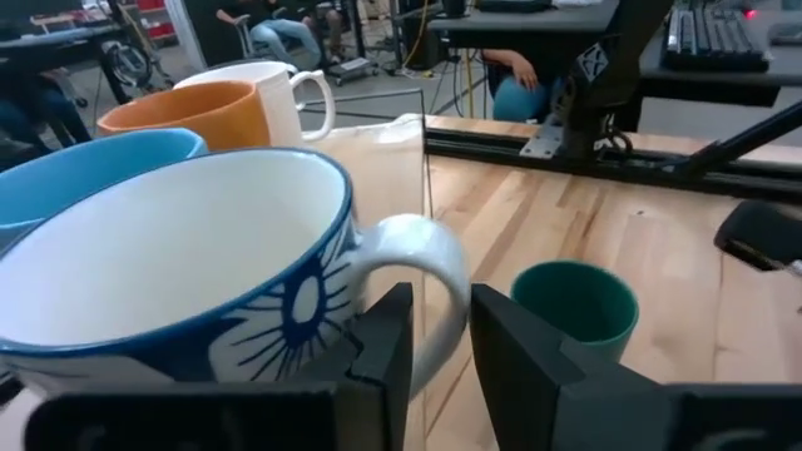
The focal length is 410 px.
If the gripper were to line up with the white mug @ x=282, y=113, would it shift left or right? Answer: left
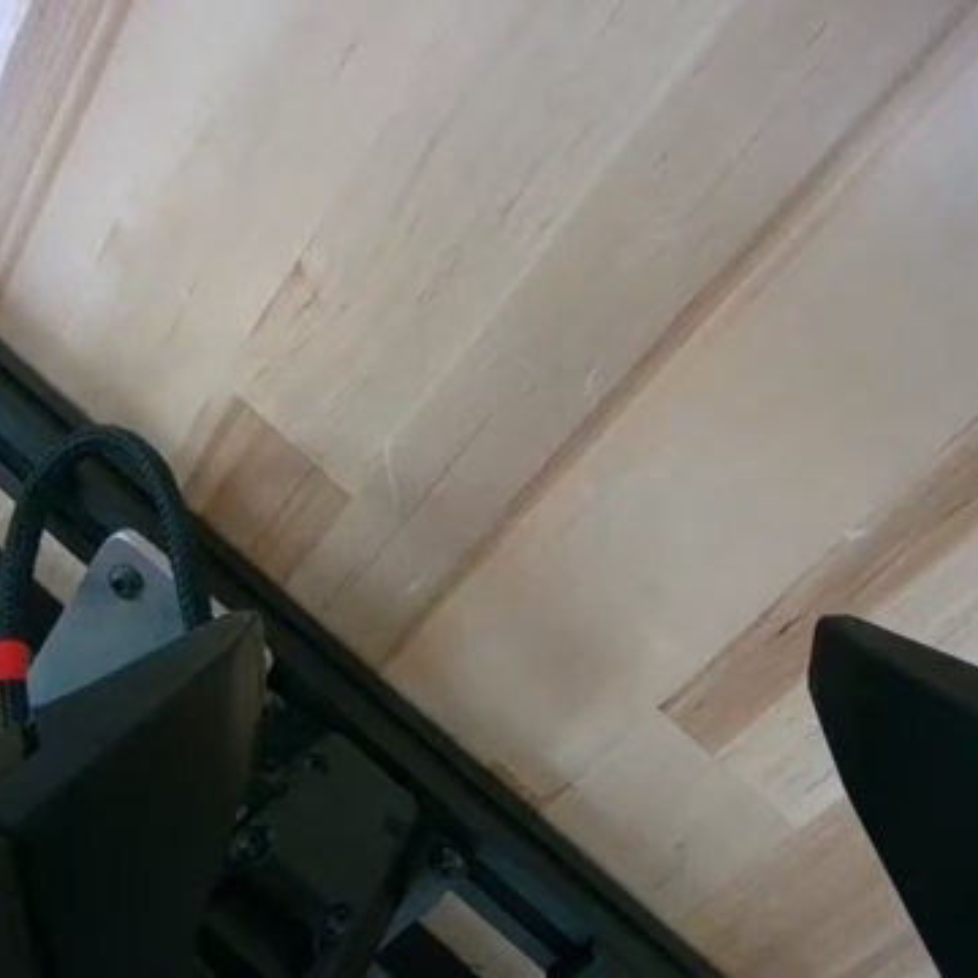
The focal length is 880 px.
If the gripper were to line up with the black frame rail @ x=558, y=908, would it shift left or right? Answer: right
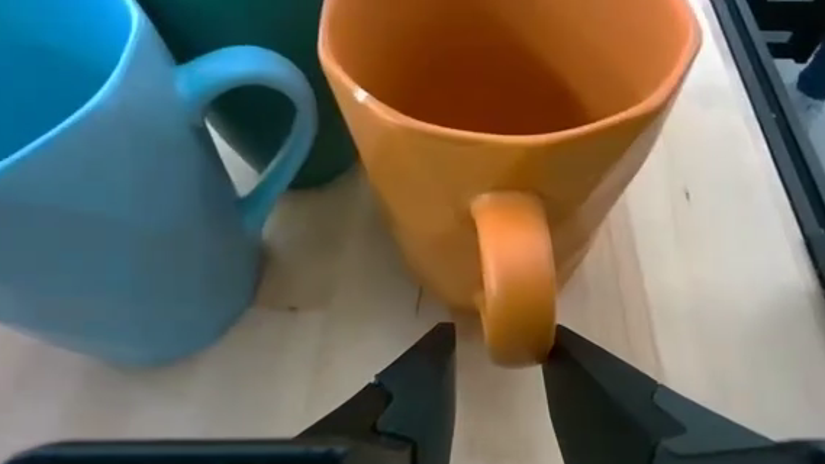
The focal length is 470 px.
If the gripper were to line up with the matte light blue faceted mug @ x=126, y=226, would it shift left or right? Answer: left
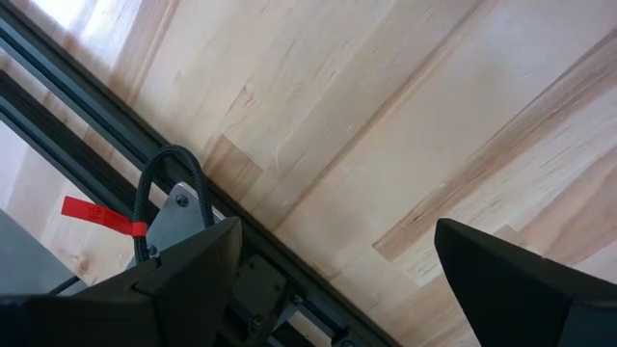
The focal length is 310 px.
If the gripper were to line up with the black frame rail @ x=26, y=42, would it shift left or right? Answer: left
